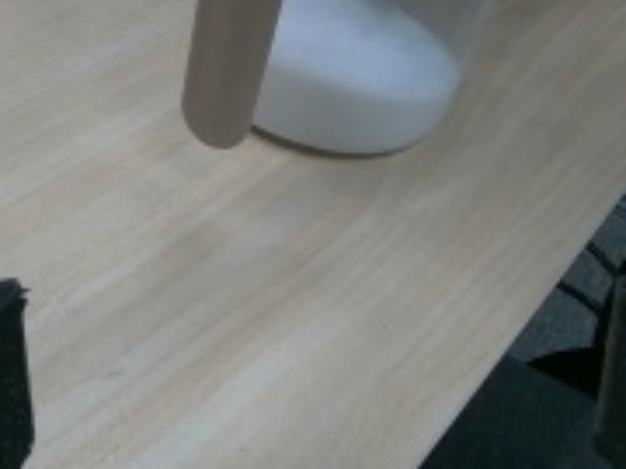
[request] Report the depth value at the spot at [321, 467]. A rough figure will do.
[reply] approx. 0.15 metres
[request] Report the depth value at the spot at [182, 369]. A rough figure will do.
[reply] approx. 0.16 metres
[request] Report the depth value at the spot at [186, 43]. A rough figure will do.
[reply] approx. 0.24 metres
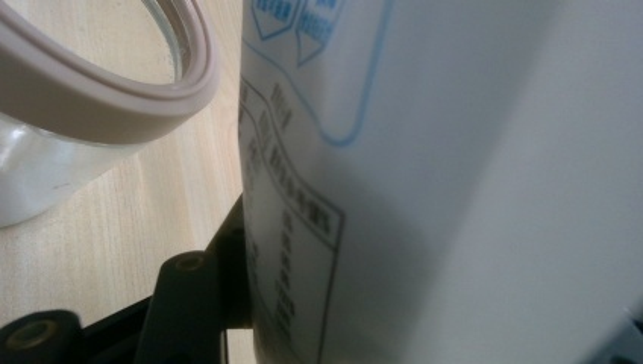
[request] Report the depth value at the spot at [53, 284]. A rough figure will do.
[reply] approx. 0.12 metres
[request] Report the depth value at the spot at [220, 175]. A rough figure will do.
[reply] approx. 0.23 metres
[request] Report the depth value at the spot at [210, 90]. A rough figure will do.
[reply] approx. 0.10 metres
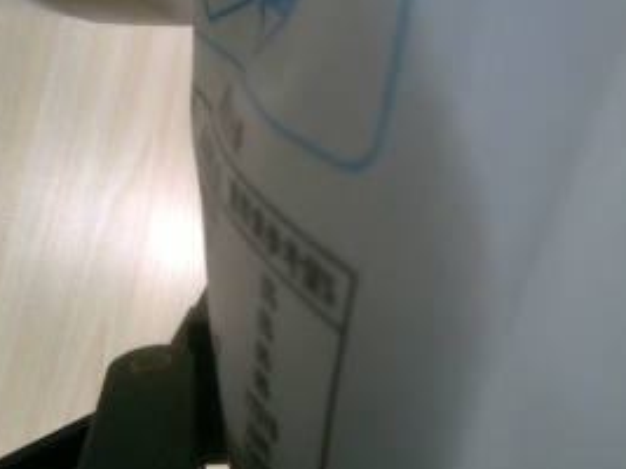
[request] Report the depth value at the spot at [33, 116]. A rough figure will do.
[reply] approx. 0.17 metres
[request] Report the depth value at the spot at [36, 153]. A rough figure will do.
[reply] approx. 0.17 metres
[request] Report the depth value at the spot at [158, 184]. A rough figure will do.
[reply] approx. 0.25 metres
